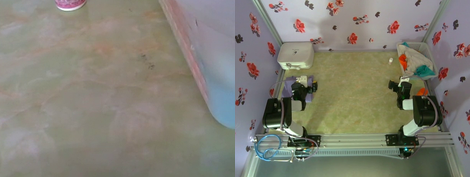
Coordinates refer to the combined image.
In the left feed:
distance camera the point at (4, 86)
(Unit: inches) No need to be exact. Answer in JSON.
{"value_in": 9}
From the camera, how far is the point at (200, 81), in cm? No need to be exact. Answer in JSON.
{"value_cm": 18}
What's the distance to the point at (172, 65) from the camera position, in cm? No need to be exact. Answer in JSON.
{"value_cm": 22}
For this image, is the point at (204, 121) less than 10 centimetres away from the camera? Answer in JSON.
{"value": false}
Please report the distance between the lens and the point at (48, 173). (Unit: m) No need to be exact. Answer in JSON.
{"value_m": 0.17}
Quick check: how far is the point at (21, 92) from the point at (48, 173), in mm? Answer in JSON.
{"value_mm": 71}
